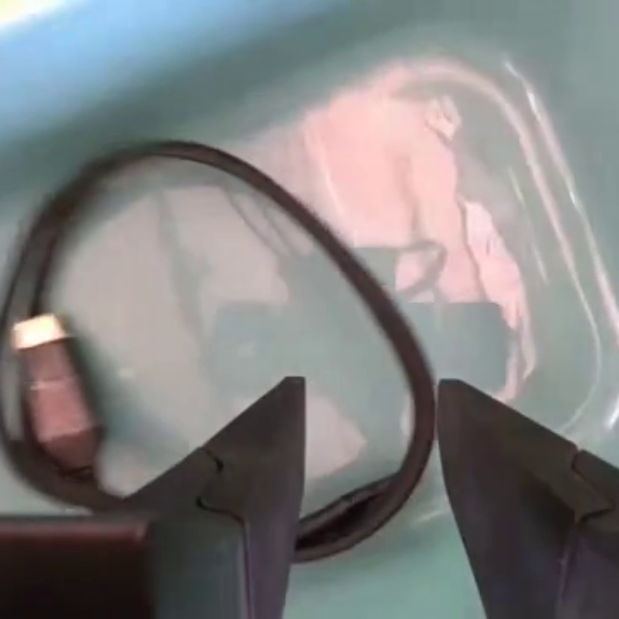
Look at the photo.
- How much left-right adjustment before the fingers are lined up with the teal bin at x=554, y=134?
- My estimate is 6.2 cm right.
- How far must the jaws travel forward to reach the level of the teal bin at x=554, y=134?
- 8.7 cm forward.
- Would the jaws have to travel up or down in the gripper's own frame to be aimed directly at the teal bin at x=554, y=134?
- Shift up.
